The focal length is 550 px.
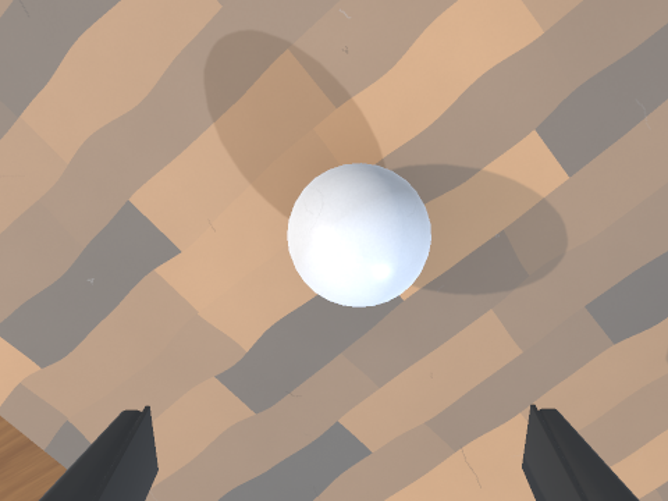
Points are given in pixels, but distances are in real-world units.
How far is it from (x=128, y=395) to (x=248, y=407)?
45 mm

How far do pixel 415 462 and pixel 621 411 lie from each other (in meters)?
0.082

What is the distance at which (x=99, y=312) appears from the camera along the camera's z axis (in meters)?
0.202

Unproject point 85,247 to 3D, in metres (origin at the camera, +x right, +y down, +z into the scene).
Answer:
(-0.085, -0.001, 0.194)

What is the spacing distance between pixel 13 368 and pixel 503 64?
0.202 meters

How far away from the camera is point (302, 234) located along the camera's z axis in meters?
0.152

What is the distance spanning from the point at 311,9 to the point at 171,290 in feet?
0.343

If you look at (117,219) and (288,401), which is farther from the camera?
(288,401)

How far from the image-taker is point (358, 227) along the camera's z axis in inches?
5.69

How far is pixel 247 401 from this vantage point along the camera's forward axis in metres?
0.211

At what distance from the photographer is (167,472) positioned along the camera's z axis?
223 millimetres

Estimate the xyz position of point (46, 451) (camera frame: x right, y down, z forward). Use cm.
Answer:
(-11.2, 7.8, 22.2)

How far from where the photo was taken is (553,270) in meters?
0.189

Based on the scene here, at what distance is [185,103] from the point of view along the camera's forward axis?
0.580ft

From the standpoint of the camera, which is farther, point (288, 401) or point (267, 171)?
point (288, 401)

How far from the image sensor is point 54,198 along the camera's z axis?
0.189m
